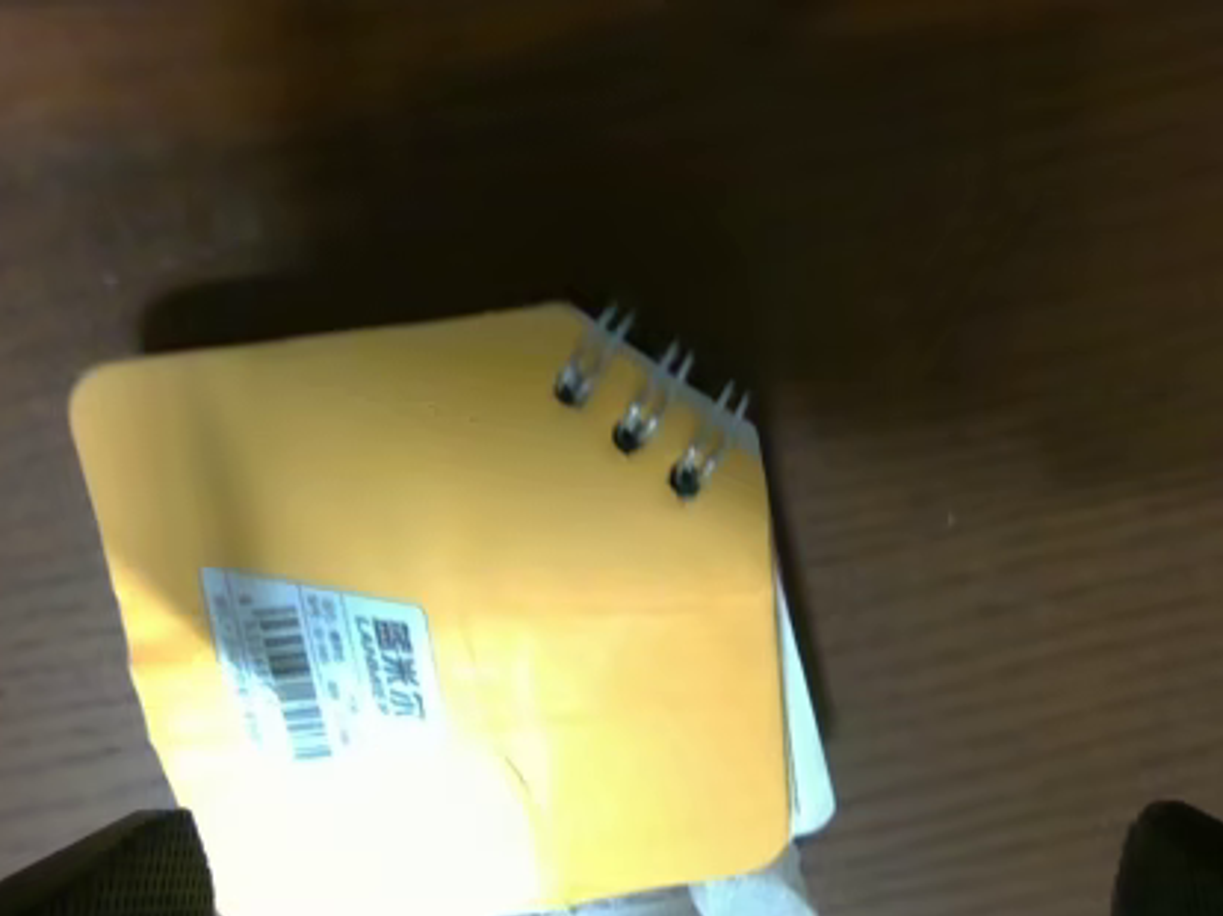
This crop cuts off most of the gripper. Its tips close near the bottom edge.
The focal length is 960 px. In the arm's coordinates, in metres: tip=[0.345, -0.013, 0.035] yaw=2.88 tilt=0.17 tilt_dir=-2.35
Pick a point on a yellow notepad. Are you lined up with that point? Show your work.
Yellow notepad: at (450, 624)
Where the gripper would land: (636, 741)
Error right in the picture ≈ -0.022 m
Error up in the picture ≈ 0.016 m
Picture right, in the arm's axes = (cos(yaw), sin(yaw)) = (cos(2.88), sin(2.88)) = (-0.966, 0.259)
Picture up, in the arm's axes = (-sin(yaw), cos(yaw)) = (-0.259, -0.966)
Move = error right · picture right + error up · picture up = -0.022 · (-0.966, 0.259) + 0.016 · (-0.259, -0.966) = (0.017, -0.021) m
Target = tip + move = (0.345, -0.013) + (0.017, -0.021) = (0.362, -0.034) m
Distance to move = √(0.017² + (-0.021)²) = 0.027 m
Lined up (within 0.02 m)? 0.027 ≥ 0.02, so no
